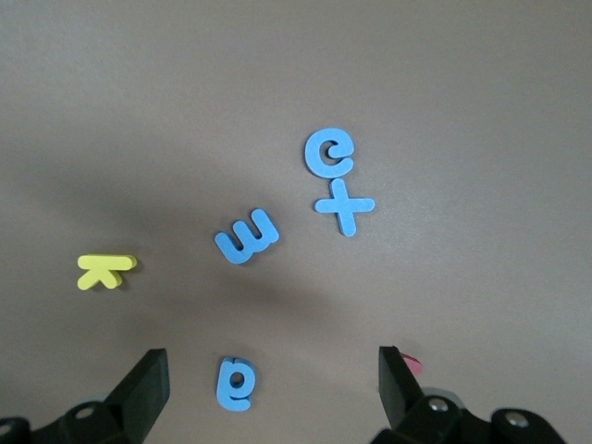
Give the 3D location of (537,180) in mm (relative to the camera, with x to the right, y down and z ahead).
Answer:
(164, -29, 242)

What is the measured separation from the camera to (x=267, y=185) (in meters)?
0.23

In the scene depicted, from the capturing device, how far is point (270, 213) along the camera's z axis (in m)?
0.23

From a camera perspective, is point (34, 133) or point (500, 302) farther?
point (500, 302)

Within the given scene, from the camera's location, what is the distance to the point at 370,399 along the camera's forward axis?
0.24 meters

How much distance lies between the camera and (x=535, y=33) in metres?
0.23

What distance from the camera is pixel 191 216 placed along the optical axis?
0.760ft

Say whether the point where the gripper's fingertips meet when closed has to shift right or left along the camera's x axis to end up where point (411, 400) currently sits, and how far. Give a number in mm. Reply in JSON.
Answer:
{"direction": "right", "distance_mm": 47}

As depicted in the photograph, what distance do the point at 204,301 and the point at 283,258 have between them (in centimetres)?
5.9

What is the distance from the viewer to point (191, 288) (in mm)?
234

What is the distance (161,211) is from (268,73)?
11.2cm

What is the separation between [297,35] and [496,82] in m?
0.14

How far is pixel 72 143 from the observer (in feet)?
0.74

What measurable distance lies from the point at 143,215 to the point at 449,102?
213 mm

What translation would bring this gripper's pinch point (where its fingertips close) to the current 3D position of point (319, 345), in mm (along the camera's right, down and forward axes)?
(25, 23, 77)

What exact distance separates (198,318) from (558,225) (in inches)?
9.97

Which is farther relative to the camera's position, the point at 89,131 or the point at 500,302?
the point at 500,302

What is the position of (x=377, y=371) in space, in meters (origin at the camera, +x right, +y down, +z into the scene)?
(0.055, 0.101, 0.244)

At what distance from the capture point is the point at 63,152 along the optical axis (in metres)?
0.22

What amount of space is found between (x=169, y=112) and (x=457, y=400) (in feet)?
0.90

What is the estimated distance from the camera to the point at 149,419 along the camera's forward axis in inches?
5.08

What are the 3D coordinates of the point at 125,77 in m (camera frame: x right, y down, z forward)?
(-0.109, -0.092, 0.223)

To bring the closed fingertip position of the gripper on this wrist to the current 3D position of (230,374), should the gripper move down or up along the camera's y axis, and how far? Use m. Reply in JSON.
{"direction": "down", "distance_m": 0.039}

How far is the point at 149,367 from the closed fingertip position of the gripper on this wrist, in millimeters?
55
